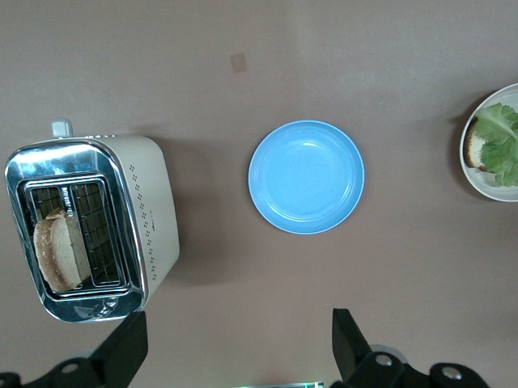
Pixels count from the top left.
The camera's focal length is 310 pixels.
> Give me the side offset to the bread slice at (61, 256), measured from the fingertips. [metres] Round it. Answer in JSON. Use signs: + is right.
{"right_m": -0.23}
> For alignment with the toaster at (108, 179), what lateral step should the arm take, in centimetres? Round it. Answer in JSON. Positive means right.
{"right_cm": -18}
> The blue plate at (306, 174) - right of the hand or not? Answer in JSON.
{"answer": true}
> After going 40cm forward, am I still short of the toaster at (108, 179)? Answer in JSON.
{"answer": false}
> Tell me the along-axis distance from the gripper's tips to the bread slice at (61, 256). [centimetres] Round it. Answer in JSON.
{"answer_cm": 21}
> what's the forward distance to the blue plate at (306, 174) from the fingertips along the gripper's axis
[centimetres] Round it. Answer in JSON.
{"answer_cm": 39}
